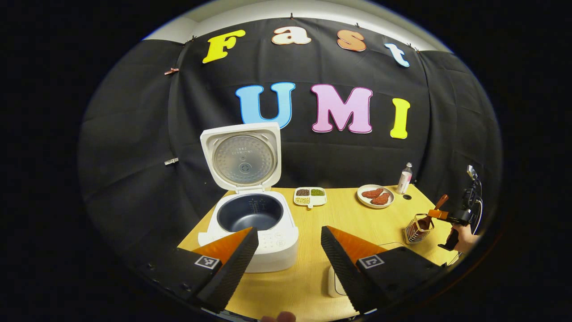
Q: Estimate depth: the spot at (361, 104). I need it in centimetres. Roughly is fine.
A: Around 64 centimetres.
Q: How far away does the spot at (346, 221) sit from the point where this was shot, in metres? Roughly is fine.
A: That's 0.49 metres.
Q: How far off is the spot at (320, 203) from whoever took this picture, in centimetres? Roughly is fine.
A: About 62 centimetres.
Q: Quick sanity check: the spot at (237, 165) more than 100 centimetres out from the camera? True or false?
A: False
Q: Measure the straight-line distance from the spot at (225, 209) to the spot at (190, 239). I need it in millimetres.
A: Best guess: 239 millimetres.
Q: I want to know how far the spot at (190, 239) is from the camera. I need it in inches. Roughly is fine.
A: Looks like 15 inches.
